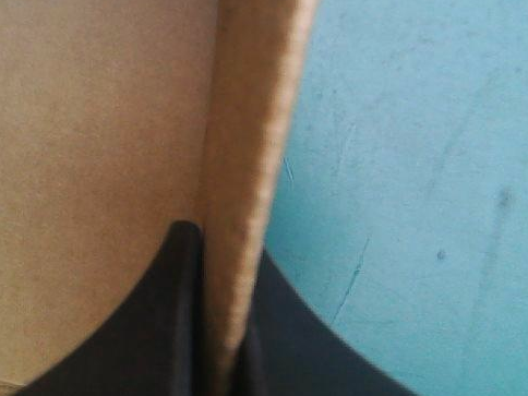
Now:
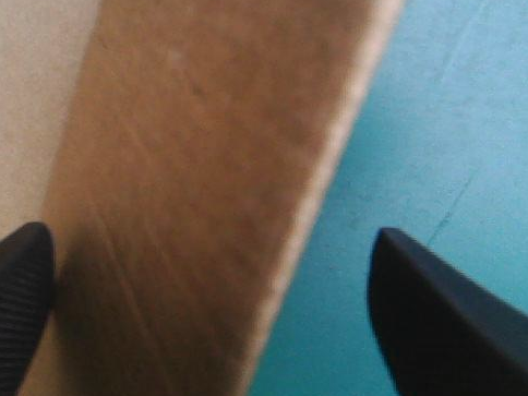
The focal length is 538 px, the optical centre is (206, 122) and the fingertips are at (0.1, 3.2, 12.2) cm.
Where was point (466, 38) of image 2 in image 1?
[348, 148]
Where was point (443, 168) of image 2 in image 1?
[349, 233]
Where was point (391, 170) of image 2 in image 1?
[316, 237]
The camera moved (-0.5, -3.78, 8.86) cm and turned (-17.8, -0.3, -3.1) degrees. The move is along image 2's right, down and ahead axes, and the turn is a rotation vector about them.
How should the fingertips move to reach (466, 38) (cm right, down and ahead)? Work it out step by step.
Match in image 1: (348, 148)
Lens distortion: small
Corrected for the turn = (348, 148) rotated by (17.8, 0.3, 3.1) degrees = (359, -14)
Disparity in x = 359 - 466 = -107 px
Pixels from centre = 359 - 206 = 153 px
Depth = (focal length · move right - pixels from centre · move ahead) / disparity = (538 · (-0.5) - 153 · 8.86) / (-107) = (-269 - 1355.58) / (-107) = -1624.58 / (-107) = 15.2 cm
Right of the camera = (x - centre x) · depth / focal length = (466 - 206) · 15.2 / 538 = 7.3 cm
Down from the camera = (y - centre y) · depth / focal length = (38 - 122) · 15.2 / 538 = -2.4 cm
Offset = (right, down, depth) - fingertips = (7.3, -2.4, 15.2) - (0.1, 3.2, 12.2) = (7.2, -5.6, 3.0) cm
Between the fingers? no
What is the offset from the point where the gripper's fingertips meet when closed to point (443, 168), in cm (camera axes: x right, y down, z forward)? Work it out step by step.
Match in image 1: (349, 233)
Lens distortion: small
Corrected for the turn = (349, 233) rotated by (17.8, 0.3, 3.1) degrees = (348, 72)
Disparity in y = 72 - 168 = -96 px
Pixels from centre = 72 - 122 = -50 px
Depth = (focal length · move down - pixels from centre · move ahead) / disparity = (538 · (-3.78) - (-50) · 8.86) / (-96) = (-2033.64 - (-443)) / (-96) = -1590.64 / (-96) = 16.6 cm
Right of the camera = (x - centre x) · depth / focal length = (443 - 206) · 16.6 / 538 = 7.3 cm
Down from the camera = (y - centre y) · depth / focal length = (168 - 122) · 16.6 / 538 = 1.4 cm
Offset = (right, down, depth) - fingertips = (7.3, 1.4, 16.6) - (0.1, 3.2, 12.2) = (7.2, -1.8, 4.4) cm
Between the fingers? no
